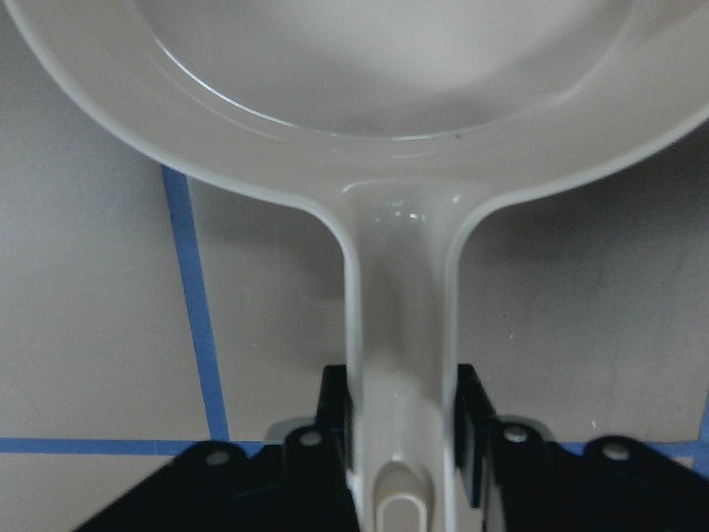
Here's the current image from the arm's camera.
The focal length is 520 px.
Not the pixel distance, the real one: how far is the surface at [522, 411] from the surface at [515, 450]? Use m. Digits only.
0.150
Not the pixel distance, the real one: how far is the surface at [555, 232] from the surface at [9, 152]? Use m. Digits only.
0.223
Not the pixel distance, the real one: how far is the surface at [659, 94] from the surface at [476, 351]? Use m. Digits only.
0.128
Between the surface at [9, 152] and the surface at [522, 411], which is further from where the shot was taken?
surface at [522, 411]
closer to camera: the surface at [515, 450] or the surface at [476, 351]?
surface at [515, 450]
